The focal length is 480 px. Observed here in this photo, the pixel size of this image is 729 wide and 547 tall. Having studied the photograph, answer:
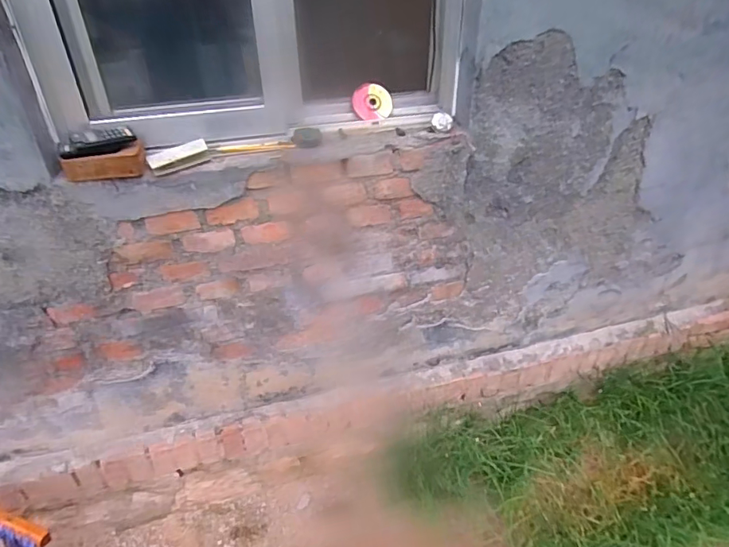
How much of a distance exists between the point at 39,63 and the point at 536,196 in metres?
1.119

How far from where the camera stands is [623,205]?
132.6cm

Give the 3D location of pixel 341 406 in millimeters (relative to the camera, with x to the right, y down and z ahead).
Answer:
(-69, 393, 1402)

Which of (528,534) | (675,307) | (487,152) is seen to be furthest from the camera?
(675,307)

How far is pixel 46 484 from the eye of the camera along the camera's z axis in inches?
47.71

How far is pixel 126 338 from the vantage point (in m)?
1.114

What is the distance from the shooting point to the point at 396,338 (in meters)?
1.368

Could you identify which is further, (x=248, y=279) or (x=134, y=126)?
(x=248, y=279)

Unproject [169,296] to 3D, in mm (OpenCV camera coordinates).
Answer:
(-450, 54, 1096)

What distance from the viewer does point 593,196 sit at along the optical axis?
4.218 feet

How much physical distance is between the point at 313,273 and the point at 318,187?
0.744ft

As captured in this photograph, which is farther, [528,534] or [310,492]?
[310,492]

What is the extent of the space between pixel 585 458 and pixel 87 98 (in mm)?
1567

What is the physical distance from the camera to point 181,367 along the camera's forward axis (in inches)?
46.90

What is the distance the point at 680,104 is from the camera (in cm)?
120.2

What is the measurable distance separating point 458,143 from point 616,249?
2.138 ft

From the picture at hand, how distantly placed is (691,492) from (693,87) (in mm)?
1061

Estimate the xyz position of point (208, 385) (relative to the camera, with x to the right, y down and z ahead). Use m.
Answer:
(-0.407, 0.291, 1.237)

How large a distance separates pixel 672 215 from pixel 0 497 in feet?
6.413

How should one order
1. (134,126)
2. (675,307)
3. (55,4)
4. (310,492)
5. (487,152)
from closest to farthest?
1. (55,4)
2. (134,126)
3. (487,152)
4. (310,492)
5. (675,307)

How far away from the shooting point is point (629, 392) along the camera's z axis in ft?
4.932

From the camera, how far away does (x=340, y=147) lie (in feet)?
3.385

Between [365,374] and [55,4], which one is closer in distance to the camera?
[55,4]
